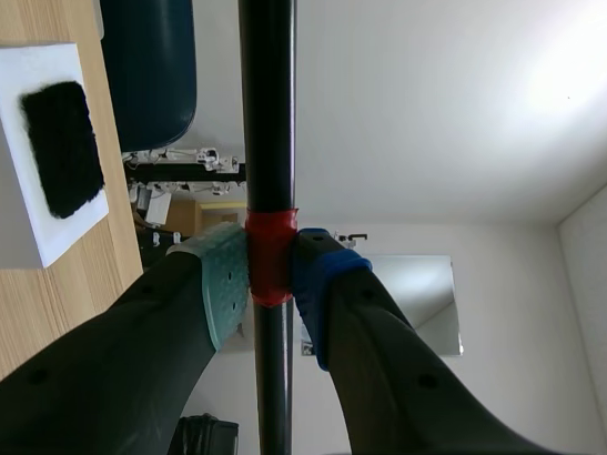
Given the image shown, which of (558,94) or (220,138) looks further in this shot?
(220,138)

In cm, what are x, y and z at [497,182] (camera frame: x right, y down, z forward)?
(104.1, -24.1, 230.1)

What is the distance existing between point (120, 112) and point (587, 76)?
1.663 metres

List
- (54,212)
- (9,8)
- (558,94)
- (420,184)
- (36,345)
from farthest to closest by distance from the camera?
(420,184) → (558,94) → (36,345) → (9,8) → (54,212)

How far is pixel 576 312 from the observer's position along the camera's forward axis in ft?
8.480

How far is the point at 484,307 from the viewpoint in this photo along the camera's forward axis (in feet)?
8.660

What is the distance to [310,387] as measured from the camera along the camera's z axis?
2.505 meters

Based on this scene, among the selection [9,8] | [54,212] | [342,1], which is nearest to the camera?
[54,212]

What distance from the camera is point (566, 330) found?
255.7cm

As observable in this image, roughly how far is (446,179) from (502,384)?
1.246m

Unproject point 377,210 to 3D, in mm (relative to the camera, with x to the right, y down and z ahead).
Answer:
(454, -104, 2650)

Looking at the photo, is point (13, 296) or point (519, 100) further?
point (519, 100)

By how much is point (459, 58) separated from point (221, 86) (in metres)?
0.886

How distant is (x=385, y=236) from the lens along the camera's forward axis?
2841 millimetres

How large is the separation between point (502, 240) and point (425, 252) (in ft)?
1.668

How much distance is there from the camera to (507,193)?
241.7cm

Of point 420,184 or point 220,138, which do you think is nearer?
point 220,138

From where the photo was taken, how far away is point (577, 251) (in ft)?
8.443

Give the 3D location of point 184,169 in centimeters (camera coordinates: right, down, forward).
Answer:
(-54.6, -26.8, 200.8)

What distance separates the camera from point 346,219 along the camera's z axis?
9.061 feet

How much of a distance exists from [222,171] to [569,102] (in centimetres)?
148.9

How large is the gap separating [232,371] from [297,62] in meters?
1.783

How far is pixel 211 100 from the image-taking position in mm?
1751
